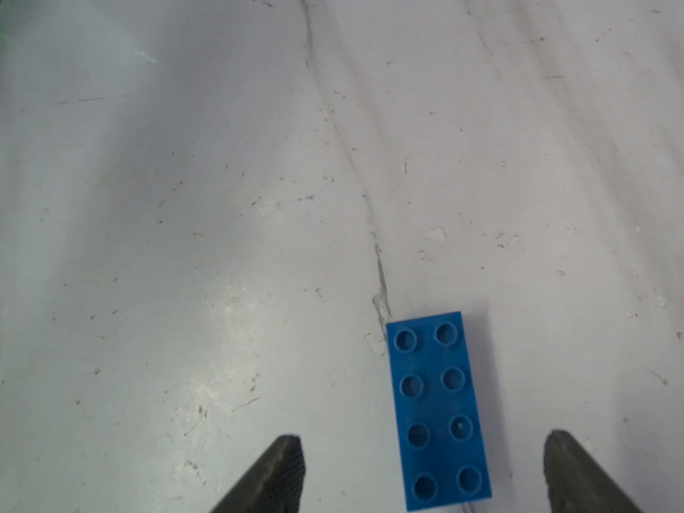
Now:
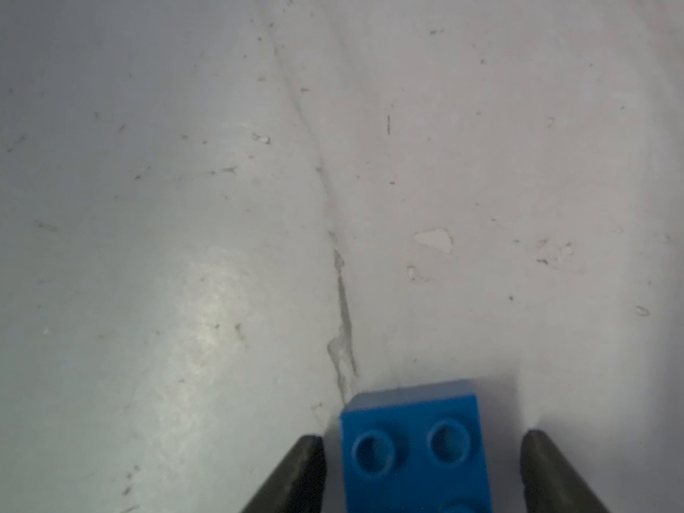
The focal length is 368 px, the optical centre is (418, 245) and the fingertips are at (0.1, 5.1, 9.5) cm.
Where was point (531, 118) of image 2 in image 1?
[491, 162]
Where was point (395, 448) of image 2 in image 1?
[417, 337]
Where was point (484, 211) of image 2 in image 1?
[465, 217]
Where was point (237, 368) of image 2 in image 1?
[318, 314]
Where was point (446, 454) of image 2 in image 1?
[445, 339]
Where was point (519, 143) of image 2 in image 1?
[485, 177]
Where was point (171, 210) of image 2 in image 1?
[274, 222]
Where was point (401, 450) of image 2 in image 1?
[420, 339]
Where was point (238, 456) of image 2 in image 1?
[320, 365]
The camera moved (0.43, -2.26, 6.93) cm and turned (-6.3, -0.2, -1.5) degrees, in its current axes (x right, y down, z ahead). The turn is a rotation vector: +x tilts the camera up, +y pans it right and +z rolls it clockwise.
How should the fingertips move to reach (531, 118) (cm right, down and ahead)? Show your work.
In image 1: (491, 162)
Lens distortion: small
Without the rotation = (491, 162) rotated by (6.3, 0.2, 1.5) degrees = (497, 120)
Shift in x = 497 - 531 = -34 px
Pixels from centre = 497 - 418 = 79 px
Depth = (focal length * move right - pixels from centre * move ahead) / shift = (368 * 0.43 - 79 * 6.93) / (-34) = (158.24 - 547.47) / (-34) = -389.23 / (-34) = 11.4 cm
Right of the camera ≈ 3.5 cm
Down from the camera ≈ -3.7 cm
From the fingertips = (right, down, depth) - fingertips = (3.5, -3.7, 11.4) - (0.1, 5.1, 9.5) = (3.4, -8.8, 1.9) cm
Is that point where the fingertips would close? no
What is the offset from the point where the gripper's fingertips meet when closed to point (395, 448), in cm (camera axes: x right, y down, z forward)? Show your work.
In image 1: (417, 337)
Lens distortion: small
Without the rotation = (417, 337) rotated by (6.3, 0.2, 1.5) degrees = (416, 295)
Shift in y = 295 - 448 = -153 px
Pixels from centre = 295 - 245 = 50 px
Depth = (focal length * move down - pixels from centre * move ahead) / shift = (368 * (-2.26) - 50 * 6.93) / (-153) = (-831.68 - 346.5) / (-153) = -1178.18 / (-153) = 7.7 cm
Right of the camera ≈ -0.5 cm
Down from the camera ≈ 4.0 cm
From the fingertips = (right, down, depth) - fingertips = (-0.5, 4.0, 7.7) - (0.1, 5.1, 9.5) = (-0.6, -1.1, -1.8) cm
Is that point where the fingertips would close? maybe
